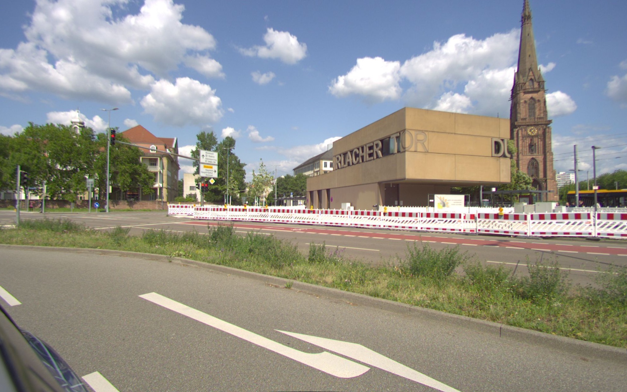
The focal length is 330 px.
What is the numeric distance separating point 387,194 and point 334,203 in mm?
8736

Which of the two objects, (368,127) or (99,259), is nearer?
(99,259)

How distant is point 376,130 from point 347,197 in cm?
723

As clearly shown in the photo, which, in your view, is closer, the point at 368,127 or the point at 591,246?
the point at 591,246

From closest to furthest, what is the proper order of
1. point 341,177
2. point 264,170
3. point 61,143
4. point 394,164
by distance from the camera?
point 394,164
point 341,177
point 264,170
point 61,143

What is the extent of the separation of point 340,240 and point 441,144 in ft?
43.4

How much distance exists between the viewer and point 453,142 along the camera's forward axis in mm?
22701

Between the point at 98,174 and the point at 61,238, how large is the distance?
2729 inches

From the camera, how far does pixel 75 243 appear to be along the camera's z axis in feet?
36.3

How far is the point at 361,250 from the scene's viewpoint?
1047 cm

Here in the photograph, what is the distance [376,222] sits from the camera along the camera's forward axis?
921 inches

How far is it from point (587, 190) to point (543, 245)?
28929 mm

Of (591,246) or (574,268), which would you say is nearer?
(574,268)

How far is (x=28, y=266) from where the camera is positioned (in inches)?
294

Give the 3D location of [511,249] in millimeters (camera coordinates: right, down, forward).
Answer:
(6524, 1693, 10480)

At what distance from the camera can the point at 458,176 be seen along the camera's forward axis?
2274 cm

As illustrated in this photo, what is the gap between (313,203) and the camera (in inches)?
1555

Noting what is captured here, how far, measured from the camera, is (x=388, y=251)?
10250 millimetres

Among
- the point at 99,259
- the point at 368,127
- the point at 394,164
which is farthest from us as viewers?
the point at 368,127

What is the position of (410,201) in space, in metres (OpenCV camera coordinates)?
(8.07, 0.48, 25.68)

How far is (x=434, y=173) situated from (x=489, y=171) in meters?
4.78

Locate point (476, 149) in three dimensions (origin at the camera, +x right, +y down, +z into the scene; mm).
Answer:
(12020, -3150, 23307)

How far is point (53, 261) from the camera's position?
313 inches
